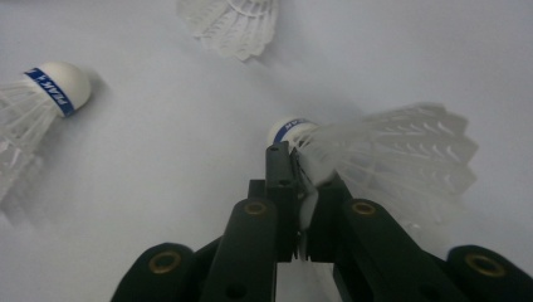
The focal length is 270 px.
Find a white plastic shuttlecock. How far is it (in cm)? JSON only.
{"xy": [231, 24], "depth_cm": 17.4}
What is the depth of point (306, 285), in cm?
12.5
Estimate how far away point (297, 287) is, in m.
0.126
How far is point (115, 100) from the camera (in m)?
0.158
